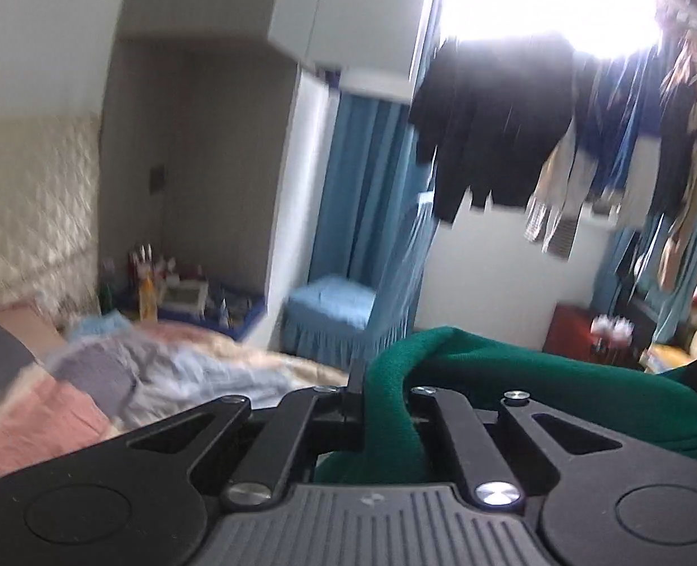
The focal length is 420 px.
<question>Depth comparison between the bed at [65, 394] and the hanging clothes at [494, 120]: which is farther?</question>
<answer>hanging clothes</answer>
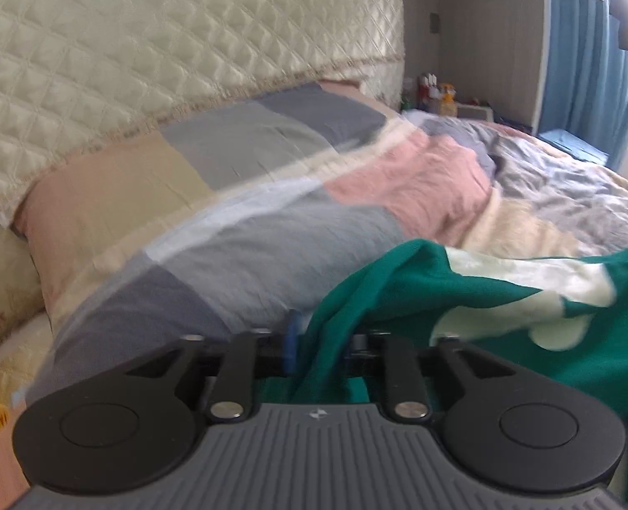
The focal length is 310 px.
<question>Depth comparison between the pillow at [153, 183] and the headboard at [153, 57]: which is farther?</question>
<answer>headboard</answer>
